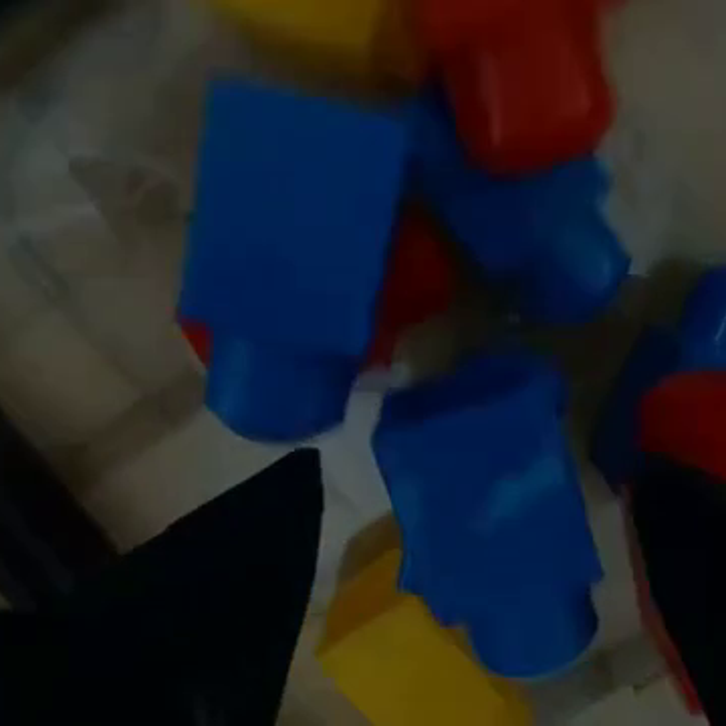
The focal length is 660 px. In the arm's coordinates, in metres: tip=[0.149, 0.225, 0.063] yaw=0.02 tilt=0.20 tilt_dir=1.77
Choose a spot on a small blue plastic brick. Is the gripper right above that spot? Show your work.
Small blue plastic brick: at (501, 567)
Going straight down, the gripper lands at: (488, 478)
Offset right in the picture ≈ 0.003 m
Offset up in the picture ≈ -0.016 m
Picture right, in the arm's axes = (cos(yaw), sin(yaw)) = (cos(0.02), sin(0.02)) = (1.000, 0.020)
Picture up, in the arm's axes = (-sin(yaw), cos(yaw)) = (-0.020, 1.000)
Move = offset right × picture right + offset up × picture up = 0.003 × (1.000, 0.020) + (-0.016) × (-0.020, 1.000) = (0.003, -0.016) m
Goal = tip + move = (0.149, 0.225) + (0.003, -0.016) = (0.152, 0.209) m
Length of the move = √(0.003² + (-0.016)²) = 0.016 m
Lined up (within 0.02 m)? 0.016 < 0.02, so yes
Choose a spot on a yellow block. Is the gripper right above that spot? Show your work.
Yellow block: at (398, 662)
Going straight down, the gripper lands at: (488, 478)
Offset right in the picture ≈ -0.019 m
Offset up in the picture ≈ -0.059 m
Picture right, in the arm's axes = (cos(yaw), sin(yaw)) = (cos(0.02), sin(0.02)) = (1.000, 0.020)
Picture up, in the arm's axes = (-sin(yaw), cos(yaw)) = (-0.020, 1.000)
Move = offset right × picture right + offset up × picture up = -0.019 × (1.000, 0.020) + (-0.059) × (-0.020, 1.000) = (-0.018, -0.059) m
Goal = tip + move = (0.149, 0.225) + (-0.018, -0.059) = (0.131, 0.166) m
Length of the move = √((-0.018)² + (-0.059)²) = 0.062 m
Lined up (within 0.02 m)? 0.062 ≥ 0.02, so no
